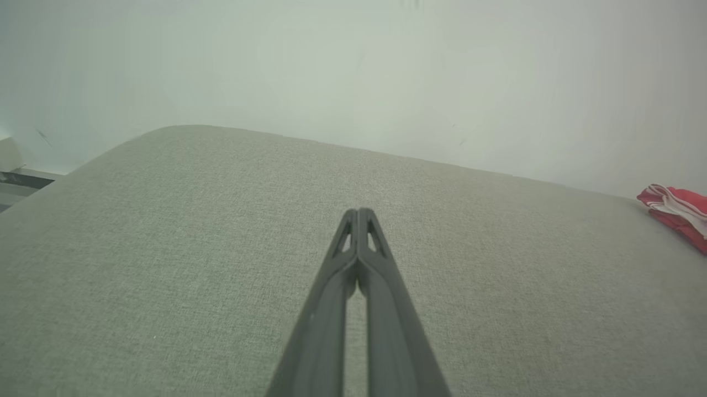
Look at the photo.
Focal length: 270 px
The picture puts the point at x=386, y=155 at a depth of 441 millimetres.
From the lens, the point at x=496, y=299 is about 223 millimetres away.
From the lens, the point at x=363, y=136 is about 616 millimetres away.
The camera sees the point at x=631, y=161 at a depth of 636 millimetres.
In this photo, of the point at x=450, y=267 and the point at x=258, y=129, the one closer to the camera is the point at x=450, y=267.
